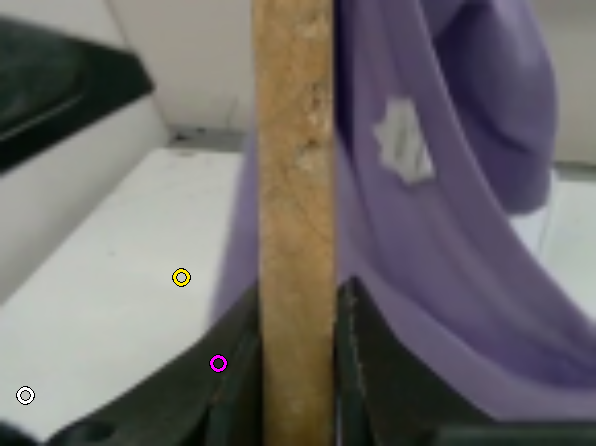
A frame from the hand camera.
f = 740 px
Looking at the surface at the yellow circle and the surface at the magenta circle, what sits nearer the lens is the surface at the magenta circle.
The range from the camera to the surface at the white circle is 67.8 cm.
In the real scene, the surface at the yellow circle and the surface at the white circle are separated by 17.9 cm, point to point.
